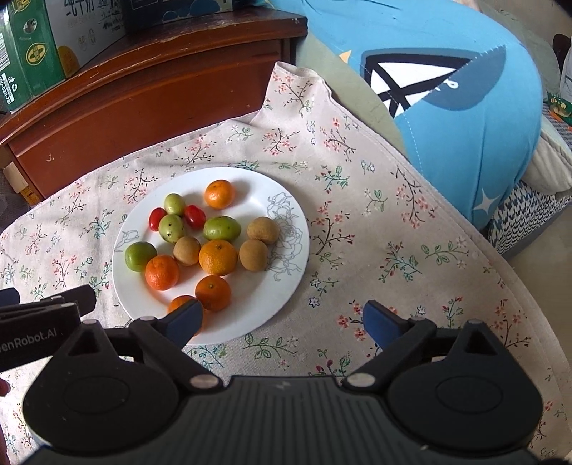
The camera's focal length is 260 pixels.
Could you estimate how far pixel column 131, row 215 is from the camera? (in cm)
Roughly 26.9 cm.

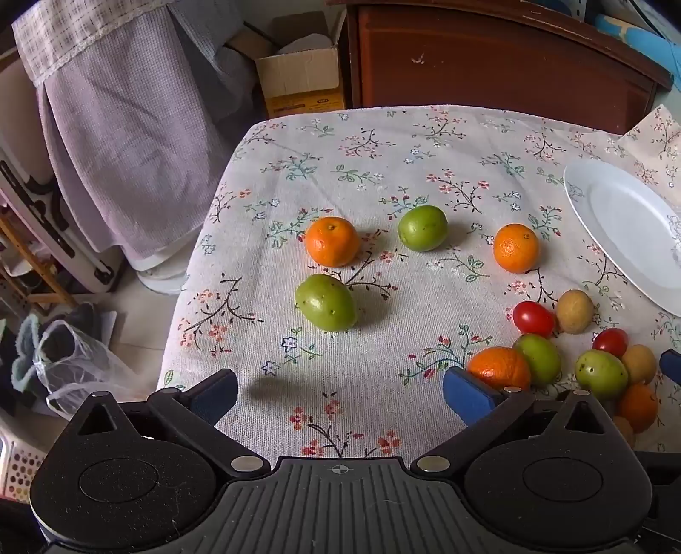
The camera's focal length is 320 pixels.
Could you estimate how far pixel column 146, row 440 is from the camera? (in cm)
Roughly 6.0 cm.

